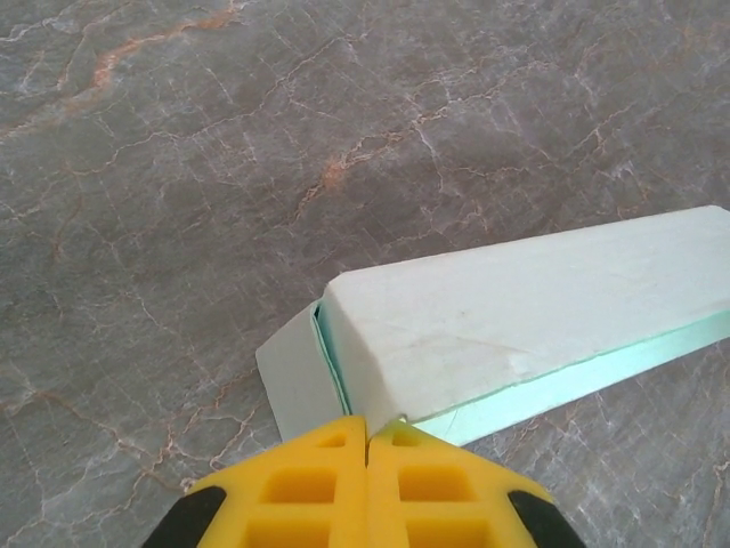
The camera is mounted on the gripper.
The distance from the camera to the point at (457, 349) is 0.098 m.
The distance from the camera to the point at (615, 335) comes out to 0.113 m.
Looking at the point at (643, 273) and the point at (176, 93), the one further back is the point at (176, 93).
